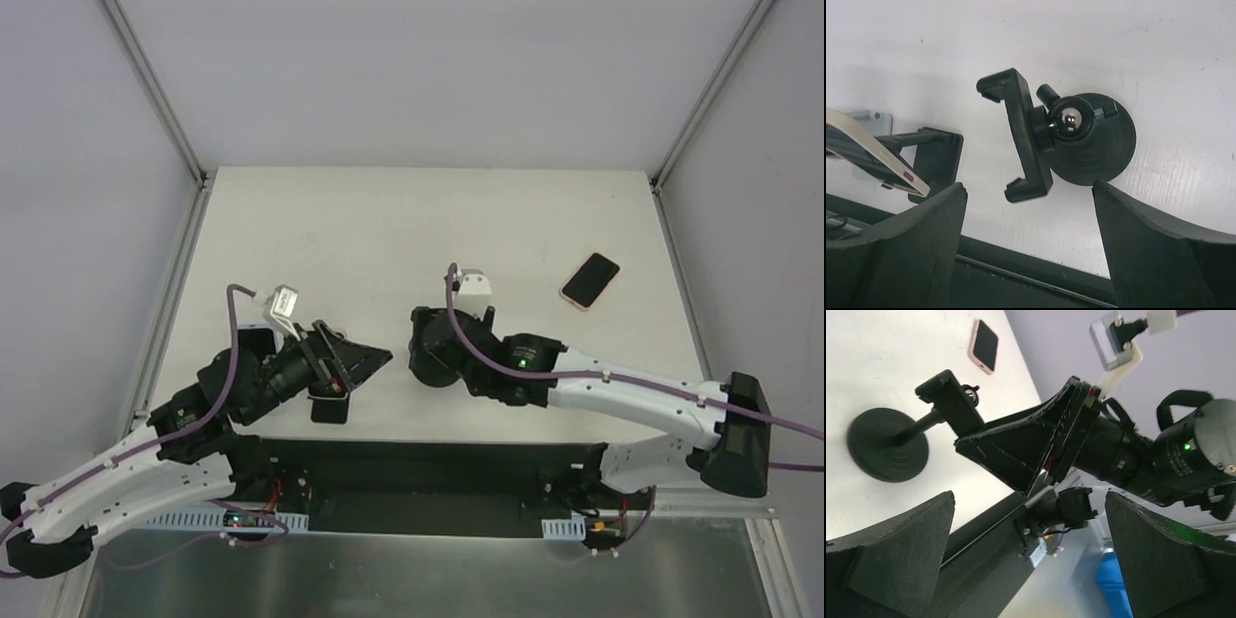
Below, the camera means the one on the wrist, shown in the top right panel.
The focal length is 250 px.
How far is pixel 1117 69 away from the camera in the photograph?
30.1 cm

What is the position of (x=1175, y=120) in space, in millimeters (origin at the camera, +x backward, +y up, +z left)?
(-282, 41, -164)

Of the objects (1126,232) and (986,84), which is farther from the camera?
(986,84)

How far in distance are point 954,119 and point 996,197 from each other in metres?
0.128

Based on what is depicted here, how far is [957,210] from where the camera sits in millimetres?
133

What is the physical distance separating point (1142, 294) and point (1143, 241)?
0.020 meters

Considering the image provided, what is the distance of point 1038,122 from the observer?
0.154 m

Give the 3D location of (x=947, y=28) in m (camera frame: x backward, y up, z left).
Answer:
(-0.369, 0.191, 0.125)

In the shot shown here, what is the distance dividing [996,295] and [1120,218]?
0.292m

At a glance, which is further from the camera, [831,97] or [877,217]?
[831,97]

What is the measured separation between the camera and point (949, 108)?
36.5 centimetres

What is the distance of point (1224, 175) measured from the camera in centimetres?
26.8

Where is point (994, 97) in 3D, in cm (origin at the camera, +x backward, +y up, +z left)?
(-16.2, 3.9, 2.4)

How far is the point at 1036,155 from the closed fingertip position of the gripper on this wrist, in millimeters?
19

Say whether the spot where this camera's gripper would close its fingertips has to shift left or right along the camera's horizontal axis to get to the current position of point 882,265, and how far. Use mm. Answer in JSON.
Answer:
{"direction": "left", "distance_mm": 40}

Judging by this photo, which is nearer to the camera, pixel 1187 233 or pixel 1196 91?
pixel 1187 233

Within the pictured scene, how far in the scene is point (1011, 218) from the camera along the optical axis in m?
0.335

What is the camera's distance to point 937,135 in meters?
0.337

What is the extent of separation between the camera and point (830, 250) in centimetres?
5.3

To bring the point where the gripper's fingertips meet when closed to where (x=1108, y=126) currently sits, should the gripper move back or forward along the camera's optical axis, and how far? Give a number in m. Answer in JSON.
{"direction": "forward", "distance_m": 0.140}

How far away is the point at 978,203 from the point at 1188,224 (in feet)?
0.975

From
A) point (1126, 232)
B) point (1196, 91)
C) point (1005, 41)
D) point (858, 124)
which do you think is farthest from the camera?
point (1005, 41)

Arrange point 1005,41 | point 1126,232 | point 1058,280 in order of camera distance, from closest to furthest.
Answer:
1. point 1126,232
2. point 1058,280
3. point 1005,41

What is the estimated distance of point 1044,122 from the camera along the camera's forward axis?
154mm

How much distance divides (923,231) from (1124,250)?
0.081 meters

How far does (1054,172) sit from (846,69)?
0.399 metres

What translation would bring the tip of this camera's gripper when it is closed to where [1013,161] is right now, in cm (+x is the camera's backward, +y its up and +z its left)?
(-18.6, 1.2, 2.3)
